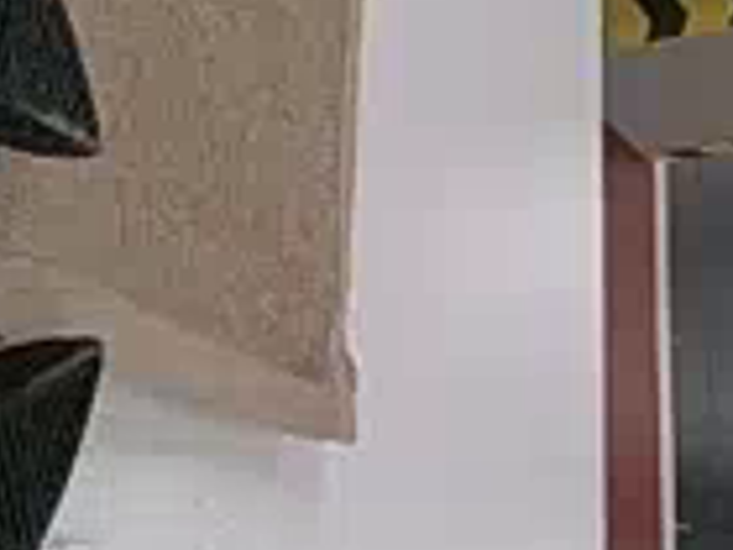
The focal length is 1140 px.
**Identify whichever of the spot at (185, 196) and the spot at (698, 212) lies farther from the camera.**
the spot at (698, 212)

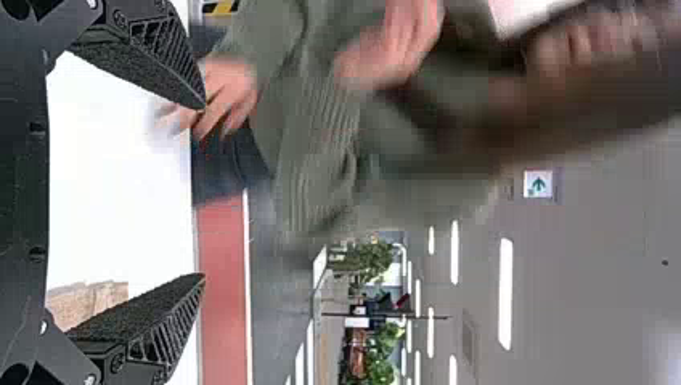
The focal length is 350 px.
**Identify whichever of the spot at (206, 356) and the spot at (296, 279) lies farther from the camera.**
the spot at (296, 279)

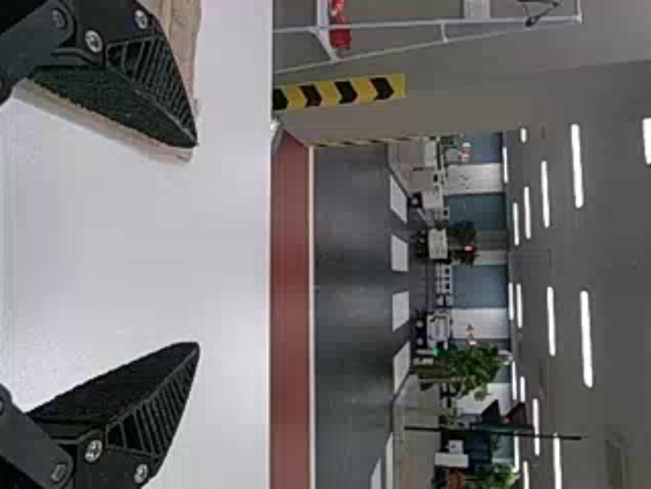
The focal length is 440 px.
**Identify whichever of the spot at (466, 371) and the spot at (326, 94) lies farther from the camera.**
the spot at (466, 371)

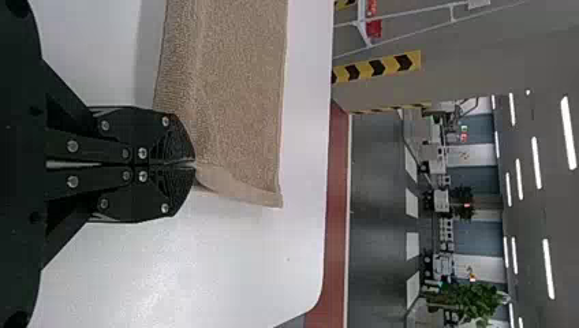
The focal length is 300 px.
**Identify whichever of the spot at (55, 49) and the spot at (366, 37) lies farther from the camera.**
the spot at (366, 37)

